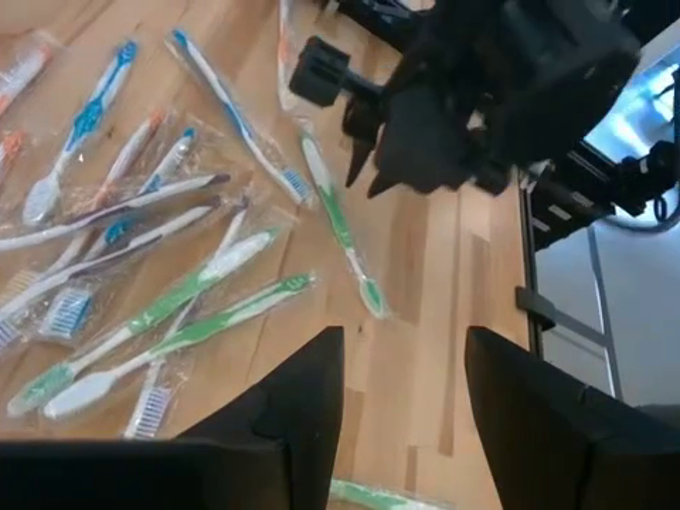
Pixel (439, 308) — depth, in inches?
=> Roughly 16.6 in.
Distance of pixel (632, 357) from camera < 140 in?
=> Yes.
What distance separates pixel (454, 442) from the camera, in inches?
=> Roughly 14.3 in.
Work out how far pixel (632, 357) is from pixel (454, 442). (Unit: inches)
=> Roughly 84.7 in.
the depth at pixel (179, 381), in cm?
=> Roughly 28.4 cm.
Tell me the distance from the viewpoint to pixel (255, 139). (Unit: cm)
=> Roughly 40.1 cm.
